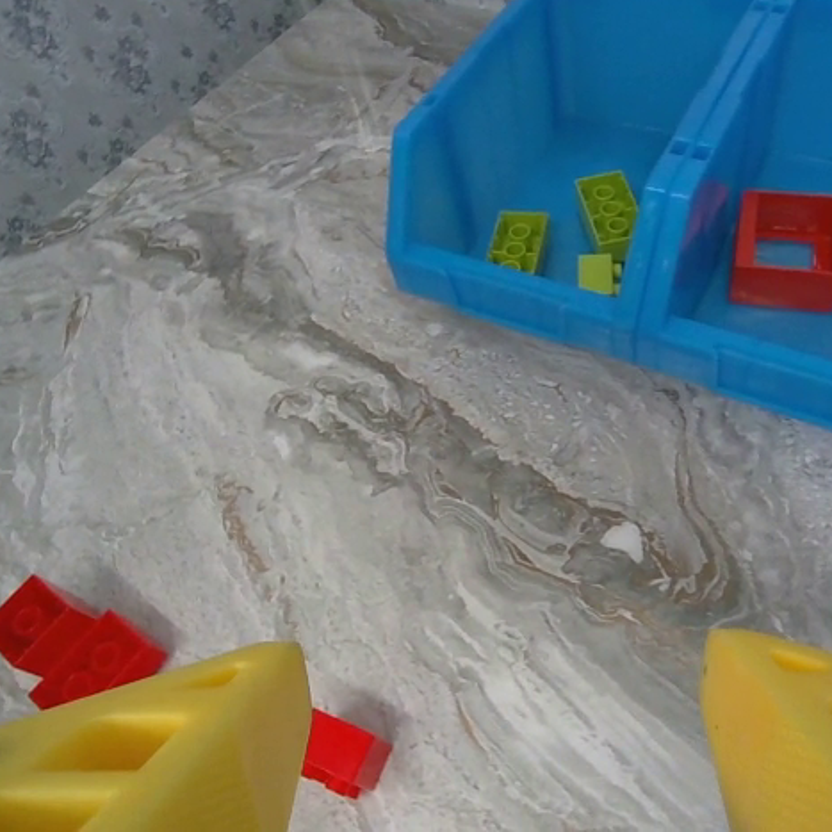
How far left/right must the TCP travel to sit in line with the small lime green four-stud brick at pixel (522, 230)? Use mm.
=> Approximately 17mm to the right.
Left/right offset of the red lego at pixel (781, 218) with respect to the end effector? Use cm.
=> Estimate: 17.4cm to the right.
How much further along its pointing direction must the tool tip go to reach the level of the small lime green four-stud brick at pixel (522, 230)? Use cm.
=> 37.6cm ahead.
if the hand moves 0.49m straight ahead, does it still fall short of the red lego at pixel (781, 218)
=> No
